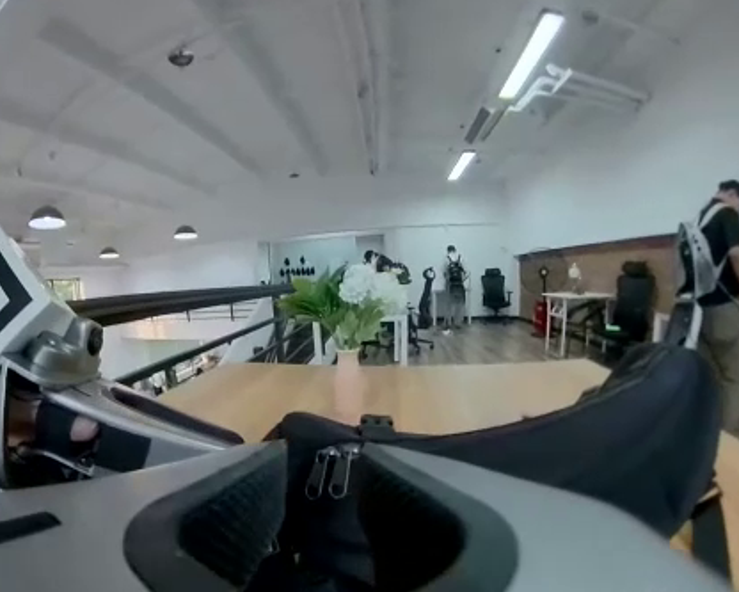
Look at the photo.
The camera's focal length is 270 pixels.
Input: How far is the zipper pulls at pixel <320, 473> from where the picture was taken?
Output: Roughly 13.8 centimetres from the viewpoint.
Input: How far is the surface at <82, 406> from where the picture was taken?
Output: Roughly 6.7 centimetres from the viewpoint.
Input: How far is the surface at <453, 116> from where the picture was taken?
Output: Roughly 372.9 centimetres from the viewpoint.
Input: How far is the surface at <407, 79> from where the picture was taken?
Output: Roughly 292.9 centimetres from the viewpoint.
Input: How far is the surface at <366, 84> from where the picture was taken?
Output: Roughly 289.6 centimetres from the viewpoint.
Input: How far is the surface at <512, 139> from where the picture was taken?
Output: Roughly 375.0 centimetres from the viewpoint.
